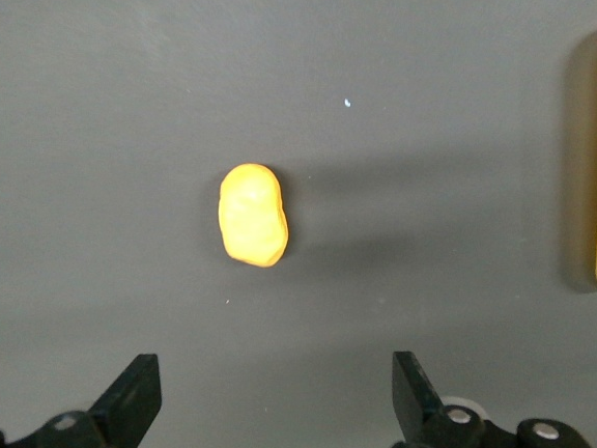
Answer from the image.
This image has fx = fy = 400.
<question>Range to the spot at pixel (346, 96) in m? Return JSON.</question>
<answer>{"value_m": 0.35}</answer>
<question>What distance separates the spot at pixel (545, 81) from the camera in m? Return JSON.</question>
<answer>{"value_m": 0.36}</answer>
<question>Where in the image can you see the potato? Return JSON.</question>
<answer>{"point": [251, 214]}</answer>
